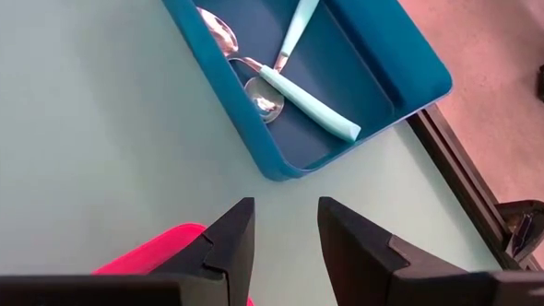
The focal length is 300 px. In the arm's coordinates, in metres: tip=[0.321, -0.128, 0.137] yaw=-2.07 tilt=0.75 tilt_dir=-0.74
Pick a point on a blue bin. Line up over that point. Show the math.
Blue bin: at (365, 64)
Spot straight below the gripper: (238, 252)
Gap right in the picture ≈ 0.133 m
Gap up in the picture ≈ 0.203 m
Picture right, in the arm's axes = (cos(yaw), sin(yaw)) = (cos(-2.07), sin(-2.07)) = (-0.479, -0.878)
Picture up, in the arm's axes = (-sin(yaw), cos(yaw)) = (0.878, -0.479)
Move = gap right · picture right + gap up · picture up = 0.133 · (-0.479, -0.878) + 0.203 · (0.878, -0.479) = (0.115, -0.214) m
New position = tip + move = (0.321, -0.128) + (0.115, -0.214) = (0.436, -0.342) m
Length of the move = √(0.115² + (-0.214)²) = 0.243 m
Already lined up (within 0.02 m)? 0.243 ≥ 0.02, so no
